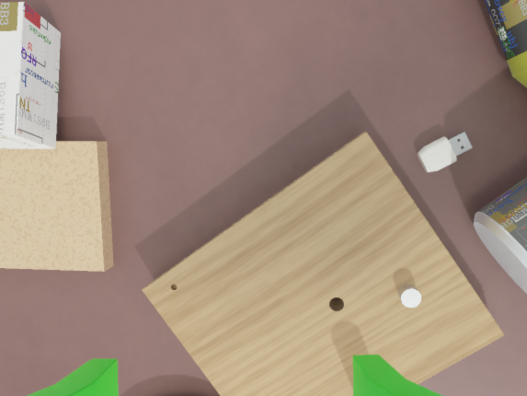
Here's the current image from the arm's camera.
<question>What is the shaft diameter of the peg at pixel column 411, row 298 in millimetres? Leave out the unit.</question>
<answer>12</answer>
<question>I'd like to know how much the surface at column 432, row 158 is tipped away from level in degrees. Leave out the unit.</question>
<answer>5</answer>
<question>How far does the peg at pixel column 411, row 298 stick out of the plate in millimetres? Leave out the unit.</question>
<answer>10</answer>
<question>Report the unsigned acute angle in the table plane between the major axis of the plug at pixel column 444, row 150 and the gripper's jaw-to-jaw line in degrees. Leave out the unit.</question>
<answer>28</answer>
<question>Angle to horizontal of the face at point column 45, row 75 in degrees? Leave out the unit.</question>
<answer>90</answer>
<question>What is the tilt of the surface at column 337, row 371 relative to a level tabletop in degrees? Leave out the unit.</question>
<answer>0</answer>
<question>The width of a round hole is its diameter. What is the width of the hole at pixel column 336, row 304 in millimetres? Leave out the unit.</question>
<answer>10</answer>
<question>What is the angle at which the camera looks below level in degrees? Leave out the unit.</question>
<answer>81</answer>
